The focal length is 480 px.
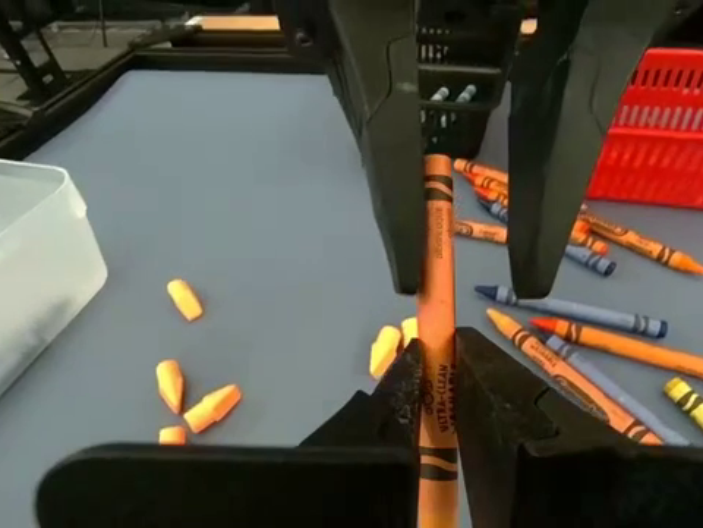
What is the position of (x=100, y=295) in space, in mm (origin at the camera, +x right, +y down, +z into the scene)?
(-143, 18, 277)

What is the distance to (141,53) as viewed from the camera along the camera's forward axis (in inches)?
20.14

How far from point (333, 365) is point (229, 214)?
5.65 inches

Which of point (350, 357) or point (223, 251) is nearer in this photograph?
point (350, 357)

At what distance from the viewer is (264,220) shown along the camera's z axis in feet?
1.021

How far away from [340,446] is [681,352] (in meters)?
0.209

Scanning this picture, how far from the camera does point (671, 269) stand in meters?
0.247

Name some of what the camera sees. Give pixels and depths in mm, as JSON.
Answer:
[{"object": "long orange paper-wrapped crayon", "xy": [434, 279], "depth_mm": 105}]

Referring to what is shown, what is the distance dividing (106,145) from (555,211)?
0.403 metres

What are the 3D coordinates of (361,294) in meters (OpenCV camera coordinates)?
(0.006, 0.016, 0.257)

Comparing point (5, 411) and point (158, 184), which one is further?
point (158, 184)

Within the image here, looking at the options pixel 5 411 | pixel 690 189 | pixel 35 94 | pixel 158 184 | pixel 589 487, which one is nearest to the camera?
pixel 589 487

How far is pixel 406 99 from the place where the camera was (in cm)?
9.7

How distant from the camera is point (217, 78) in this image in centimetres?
47.9

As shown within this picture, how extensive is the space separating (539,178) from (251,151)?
30.6 cm

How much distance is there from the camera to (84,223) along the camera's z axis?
0.259 metres

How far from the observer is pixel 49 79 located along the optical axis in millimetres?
2666

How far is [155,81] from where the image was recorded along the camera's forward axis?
1.605 ft
